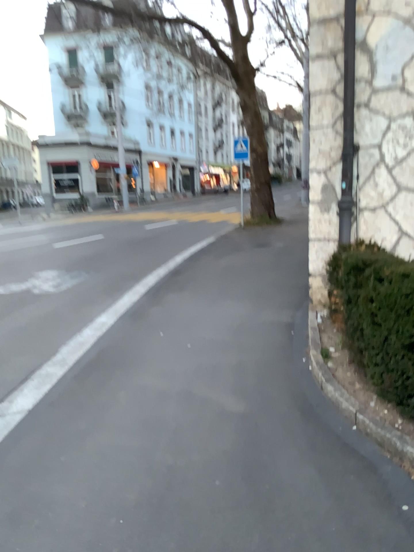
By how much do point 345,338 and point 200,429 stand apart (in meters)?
1.38

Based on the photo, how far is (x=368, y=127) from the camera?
4.39 metres

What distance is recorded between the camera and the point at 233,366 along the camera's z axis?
3.61m

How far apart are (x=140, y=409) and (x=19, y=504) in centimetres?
97

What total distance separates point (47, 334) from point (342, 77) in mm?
3990

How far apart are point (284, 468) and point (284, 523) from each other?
1.23 ft

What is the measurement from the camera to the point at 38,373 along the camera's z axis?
3910mm

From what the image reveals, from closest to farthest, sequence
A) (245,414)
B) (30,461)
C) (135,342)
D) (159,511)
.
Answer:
(159,511) < (30,461) < (245,414) < (135,342)

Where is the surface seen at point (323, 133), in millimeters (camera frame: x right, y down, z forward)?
(1152, -1338, 4469)

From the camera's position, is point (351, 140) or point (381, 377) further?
point (351, 140)

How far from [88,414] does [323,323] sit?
2.11 m

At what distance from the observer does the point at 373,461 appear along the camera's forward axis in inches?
90.0

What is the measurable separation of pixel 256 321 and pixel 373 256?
70.5 inches

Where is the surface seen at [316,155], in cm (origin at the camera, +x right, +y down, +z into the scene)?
(111, -115, 456)

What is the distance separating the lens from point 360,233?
14.9ft

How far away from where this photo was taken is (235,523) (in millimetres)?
1968

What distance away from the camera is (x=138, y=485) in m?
2.28

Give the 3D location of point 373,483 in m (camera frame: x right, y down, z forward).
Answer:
(0.79, 1.00, 2.14)

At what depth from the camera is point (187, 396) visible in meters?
3.17

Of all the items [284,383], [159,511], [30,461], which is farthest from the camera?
[284,383]

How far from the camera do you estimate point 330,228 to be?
4.49 metres

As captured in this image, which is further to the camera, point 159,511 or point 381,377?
point 381,377
